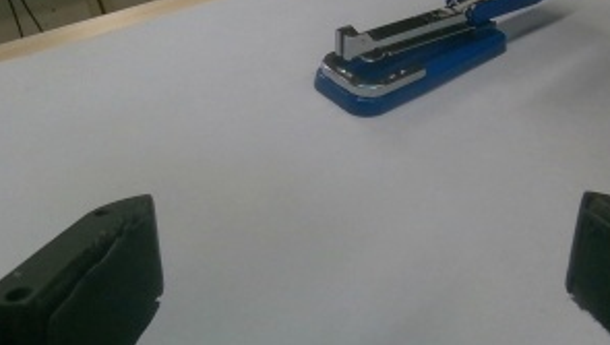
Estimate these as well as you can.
Input: What's the range from the camera to the surface at x=455, y=108? A rough figure will do. Spell it out.
Output: Twenty-six centimetres
Input: Find the stapler and give the pixel. Answer "none" if you can't see it.
Output: x=427, y=50
Input: Depth-wise, the surface at x=305, y=44 or the surface at x=214, y=168: which comes first?
Output: The surface at x=214, y=168
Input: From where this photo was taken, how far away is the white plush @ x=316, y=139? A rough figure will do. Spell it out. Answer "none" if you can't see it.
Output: none
